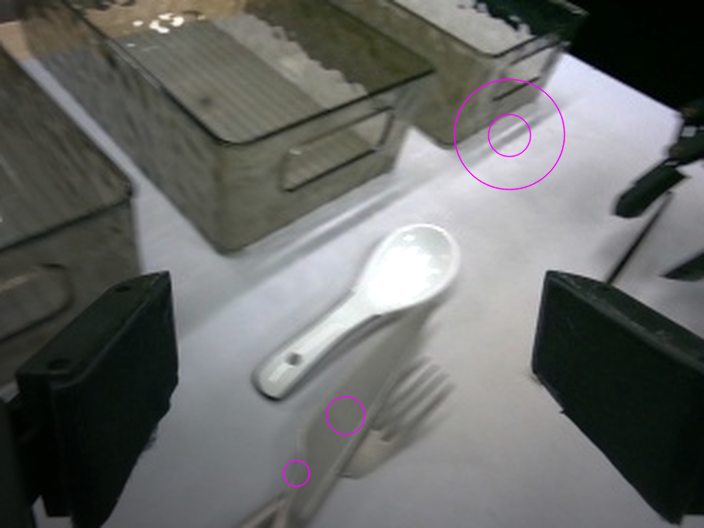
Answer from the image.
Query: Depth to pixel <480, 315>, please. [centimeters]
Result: 27.5 cm
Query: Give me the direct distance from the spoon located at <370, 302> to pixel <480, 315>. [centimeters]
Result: 6.8 cm
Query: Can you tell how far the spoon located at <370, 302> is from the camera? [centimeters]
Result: 24.9 cm
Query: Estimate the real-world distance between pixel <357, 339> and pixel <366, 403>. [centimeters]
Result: 3.9 cm
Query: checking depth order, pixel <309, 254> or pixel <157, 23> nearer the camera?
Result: pixel <309, 254>
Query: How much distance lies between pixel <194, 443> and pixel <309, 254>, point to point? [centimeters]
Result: 12.1 cm
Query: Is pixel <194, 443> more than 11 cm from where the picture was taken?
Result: yes
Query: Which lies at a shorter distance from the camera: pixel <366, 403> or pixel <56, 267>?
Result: pixel <56, 267>
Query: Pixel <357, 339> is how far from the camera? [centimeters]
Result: 24.6 cm
